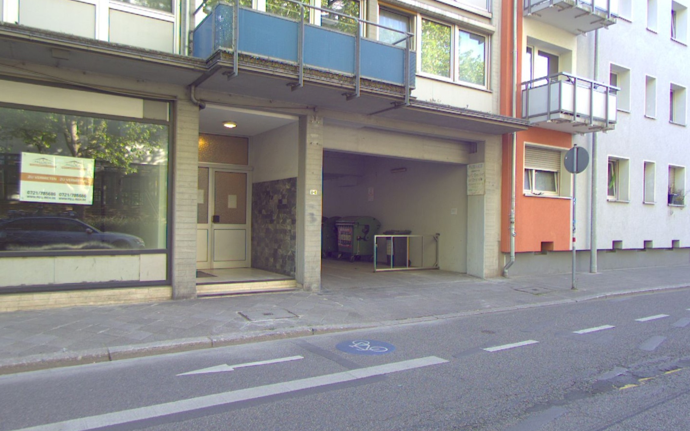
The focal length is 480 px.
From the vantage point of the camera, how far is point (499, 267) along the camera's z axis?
503 inches

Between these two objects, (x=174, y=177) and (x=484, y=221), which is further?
(x=484, y=221)

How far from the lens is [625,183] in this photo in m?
16.1

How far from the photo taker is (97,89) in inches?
286

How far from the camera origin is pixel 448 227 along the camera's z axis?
13.6 metres

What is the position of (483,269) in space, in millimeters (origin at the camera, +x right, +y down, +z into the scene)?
(3484, 1331, 12541)

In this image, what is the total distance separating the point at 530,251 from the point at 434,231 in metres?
2.58

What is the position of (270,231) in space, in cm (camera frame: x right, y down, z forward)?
(-180, 37, 1139)

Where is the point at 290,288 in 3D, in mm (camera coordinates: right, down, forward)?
(-1078, 1363, 9243)

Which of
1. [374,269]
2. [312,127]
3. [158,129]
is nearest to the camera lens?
[158,129]

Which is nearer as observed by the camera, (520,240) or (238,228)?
(238,228)

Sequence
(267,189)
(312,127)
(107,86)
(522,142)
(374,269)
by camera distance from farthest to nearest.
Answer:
(522,142)
(374,269)
(267,189)
(312,127)
(107,86)

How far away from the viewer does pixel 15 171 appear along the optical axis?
6607 mm

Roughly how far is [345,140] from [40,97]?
235 inches

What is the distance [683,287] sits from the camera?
1216 cm

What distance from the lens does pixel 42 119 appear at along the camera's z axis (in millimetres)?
7664

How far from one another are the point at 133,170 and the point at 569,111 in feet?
34.6

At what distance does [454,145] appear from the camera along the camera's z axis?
499 inches

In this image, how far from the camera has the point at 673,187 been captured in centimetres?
1830

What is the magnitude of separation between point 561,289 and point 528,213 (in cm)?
288

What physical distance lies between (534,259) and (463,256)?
2241 millimetres

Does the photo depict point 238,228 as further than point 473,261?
No

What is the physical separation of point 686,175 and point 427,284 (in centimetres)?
1356
